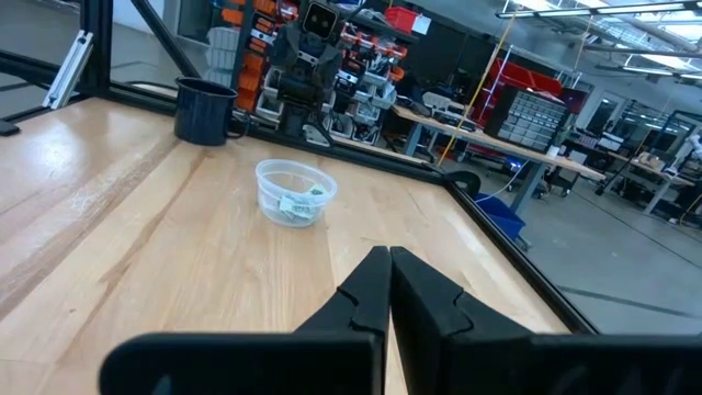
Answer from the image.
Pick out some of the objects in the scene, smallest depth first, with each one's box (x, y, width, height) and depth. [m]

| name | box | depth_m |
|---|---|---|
| wooden workbench | [0, 99, 566, 296] | 0.339 |
| clear plastic container | [256, 159, 81, 68] | 0.421 |
| orange storage bin | [389, 65, 16, 17] | 2.300 |
| wooden workbench | [393, 105, 211, 75] | 2.506 |
| orange storage bin | [239, 69, 22, 22] | 2.557 |
| orange storage bin | [235, 90, 22, 23] | 2.619 |
| blue plastic bin | [475, 193, 50, 47] | 2.909 |
| wooden workbench | [604, 151, 90, 63] | 5.001 |

